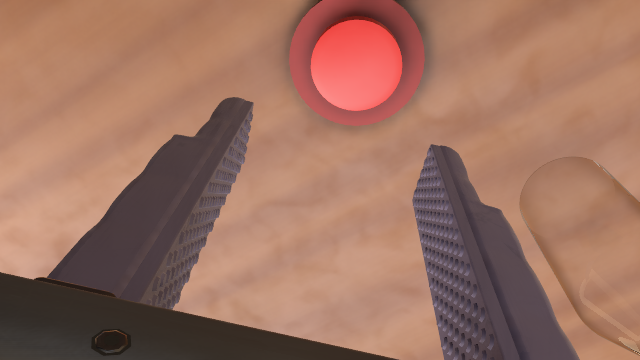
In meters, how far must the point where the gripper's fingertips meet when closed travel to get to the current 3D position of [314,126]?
0.158

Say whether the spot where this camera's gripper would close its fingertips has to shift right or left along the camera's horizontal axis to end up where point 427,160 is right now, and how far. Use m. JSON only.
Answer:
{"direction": "right", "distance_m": 0.032}

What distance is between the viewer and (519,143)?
360 millimetres

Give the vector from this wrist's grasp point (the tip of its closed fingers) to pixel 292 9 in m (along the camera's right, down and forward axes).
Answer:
(-0.022, -0.091, 0.127)

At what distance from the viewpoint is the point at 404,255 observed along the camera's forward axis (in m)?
0.398

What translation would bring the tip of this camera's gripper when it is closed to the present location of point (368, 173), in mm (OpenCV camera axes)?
(26, 6, 167)

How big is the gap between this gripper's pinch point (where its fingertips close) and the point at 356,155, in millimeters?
163

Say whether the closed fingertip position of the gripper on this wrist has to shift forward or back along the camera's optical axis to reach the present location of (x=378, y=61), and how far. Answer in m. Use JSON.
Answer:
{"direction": "forward", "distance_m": 0.110}

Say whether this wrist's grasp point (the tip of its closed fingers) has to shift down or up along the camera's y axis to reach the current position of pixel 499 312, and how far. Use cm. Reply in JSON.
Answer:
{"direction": "down", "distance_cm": 3.7}

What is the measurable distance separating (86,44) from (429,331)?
0.309m

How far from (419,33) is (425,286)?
0.181 m

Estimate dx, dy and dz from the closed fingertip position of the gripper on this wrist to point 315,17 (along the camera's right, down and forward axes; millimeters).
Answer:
(-8, -84, 118)

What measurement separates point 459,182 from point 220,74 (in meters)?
0.219

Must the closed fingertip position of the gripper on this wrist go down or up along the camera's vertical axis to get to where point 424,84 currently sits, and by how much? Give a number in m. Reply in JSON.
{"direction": "up", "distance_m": 0.049}

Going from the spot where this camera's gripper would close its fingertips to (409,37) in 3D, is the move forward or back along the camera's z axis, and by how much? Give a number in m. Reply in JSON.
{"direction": "forward", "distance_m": 0.120}

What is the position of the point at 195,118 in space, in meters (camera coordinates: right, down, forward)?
(-0.081, -0.040, 0.367)

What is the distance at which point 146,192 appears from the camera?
12.6cm

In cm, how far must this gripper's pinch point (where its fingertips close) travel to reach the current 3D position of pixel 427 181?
3.6

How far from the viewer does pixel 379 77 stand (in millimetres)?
322

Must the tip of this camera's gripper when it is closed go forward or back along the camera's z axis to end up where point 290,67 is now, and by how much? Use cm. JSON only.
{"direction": "forward", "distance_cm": 13.1}
